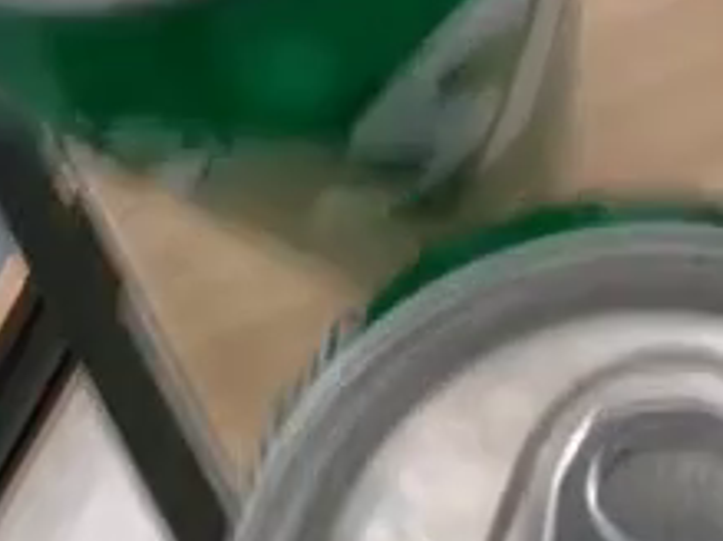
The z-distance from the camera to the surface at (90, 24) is 0.079 meters.
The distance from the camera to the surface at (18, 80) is 0.086 meters.
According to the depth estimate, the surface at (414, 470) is 0.082 meters from the camera.
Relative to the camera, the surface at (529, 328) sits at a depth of 0.082 meters.
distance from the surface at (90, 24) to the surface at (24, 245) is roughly 0.098 meters
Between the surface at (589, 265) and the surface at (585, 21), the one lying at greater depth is the surface at (585, 21).
